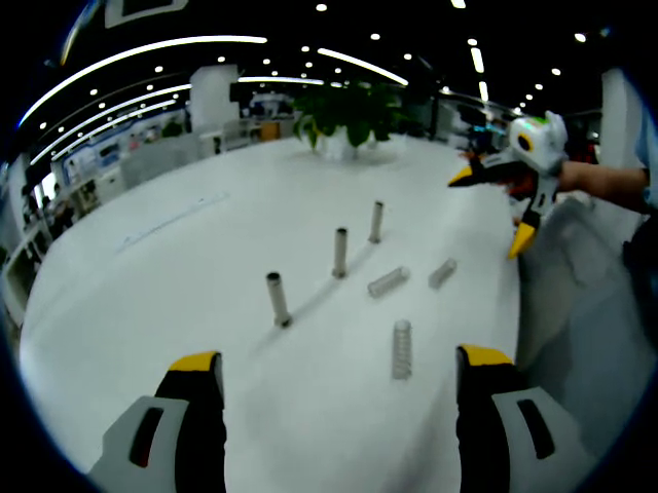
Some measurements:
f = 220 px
Estimate depth: the spot at [244, 197].
1: 676 mm
2: 424 mm
3: 1722 mm
4: 1079 mm
2
What's the camera depth reading for the spot at [223, 304]?
1: 1671 mm
2: 825 mm
3: 201 mm
4: 407 mm
3
please estimate depth for the spot at [315, 91]
1: 280 mm
2: 584 mm
3: 135 mm
2
Is the spot at [265, 211] set back farther from the camera than the spot at [402, 315]?
1: No
2: Yes
2
